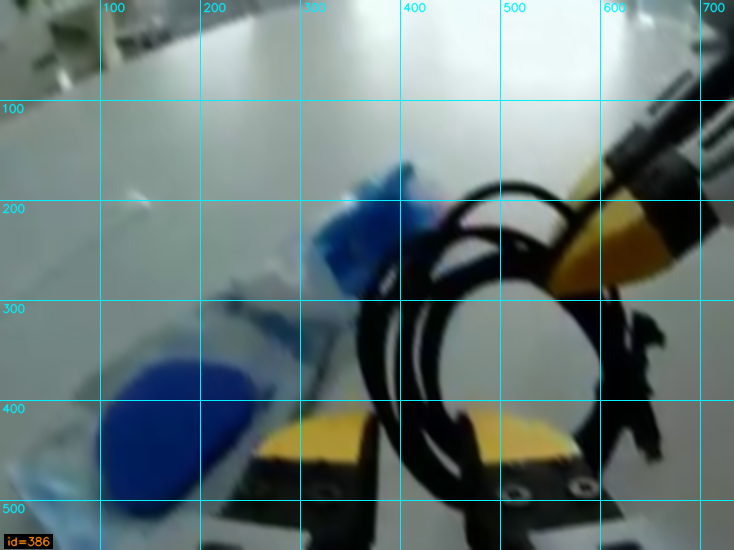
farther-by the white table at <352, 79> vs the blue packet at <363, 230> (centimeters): 30.3
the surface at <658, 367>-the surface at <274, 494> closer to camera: surface at <274, 494>
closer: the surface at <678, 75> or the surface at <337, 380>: surface at <678, 75>
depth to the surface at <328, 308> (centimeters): 29.3
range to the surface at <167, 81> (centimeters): 70.3
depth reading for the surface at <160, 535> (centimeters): 19.4
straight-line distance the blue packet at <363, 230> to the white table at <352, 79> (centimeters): 39.7
